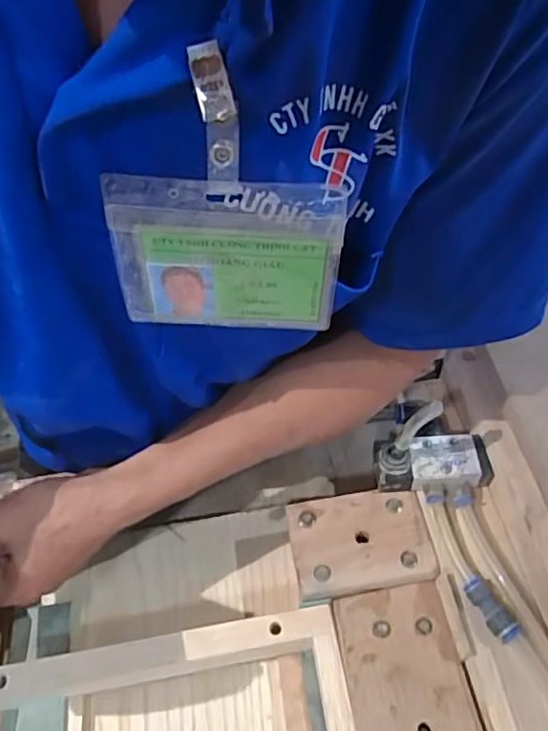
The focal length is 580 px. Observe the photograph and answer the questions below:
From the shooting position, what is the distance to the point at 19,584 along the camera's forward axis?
38.4 centimetres

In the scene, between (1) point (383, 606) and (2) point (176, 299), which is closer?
(2) point (176, 299)

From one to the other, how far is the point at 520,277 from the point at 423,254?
6.3cm

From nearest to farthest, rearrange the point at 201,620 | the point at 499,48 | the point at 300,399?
the point at 499,48, the point at 300,399, the point at 201,620

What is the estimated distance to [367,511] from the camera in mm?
437

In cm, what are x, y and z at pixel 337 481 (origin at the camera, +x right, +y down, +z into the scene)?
(6.0, 10.8, 54.4)

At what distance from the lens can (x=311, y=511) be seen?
0.438m

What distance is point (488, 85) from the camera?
22.6 centimetres

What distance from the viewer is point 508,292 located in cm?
32.9

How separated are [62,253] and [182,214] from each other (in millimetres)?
62

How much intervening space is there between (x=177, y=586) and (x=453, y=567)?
0.226 metres

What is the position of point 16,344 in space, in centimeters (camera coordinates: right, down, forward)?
(-14.0, -1.1, 31.6)

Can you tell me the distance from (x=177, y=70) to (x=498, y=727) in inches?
15.40

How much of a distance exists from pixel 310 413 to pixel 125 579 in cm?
23.2

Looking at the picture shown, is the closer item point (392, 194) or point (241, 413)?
point (392, 194)

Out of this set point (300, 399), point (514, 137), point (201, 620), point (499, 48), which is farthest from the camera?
point (201, 620)

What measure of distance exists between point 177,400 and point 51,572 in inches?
5.67

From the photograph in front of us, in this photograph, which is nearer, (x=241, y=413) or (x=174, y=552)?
(x=241, y=413)

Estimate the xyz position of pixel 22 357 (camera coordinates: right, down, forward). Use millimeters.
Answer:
(-141, -4, 325)

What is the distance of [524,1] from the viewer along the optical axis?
205 millimetres

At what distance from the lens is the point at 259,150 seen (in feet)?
0.742

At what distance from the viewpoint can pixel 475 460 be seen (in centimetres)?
43.1

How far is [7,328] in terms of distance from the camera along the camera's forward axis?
1.007 ft
